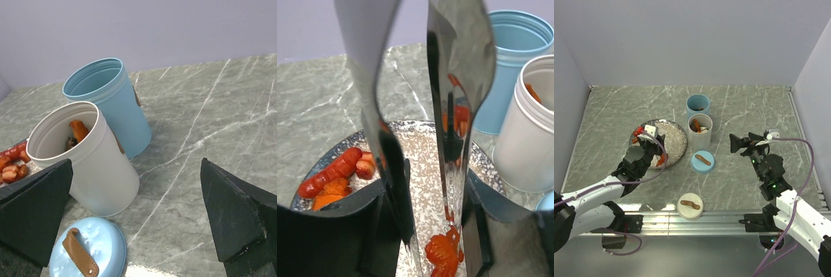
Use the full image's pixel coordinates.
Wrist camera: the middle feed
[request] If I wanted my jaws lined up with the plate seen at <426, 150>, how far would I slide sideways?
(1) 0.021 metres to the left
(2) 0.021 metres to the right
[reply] 1
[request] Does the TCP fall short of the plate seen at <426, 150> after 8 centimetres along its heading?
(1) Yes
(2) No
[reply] 1
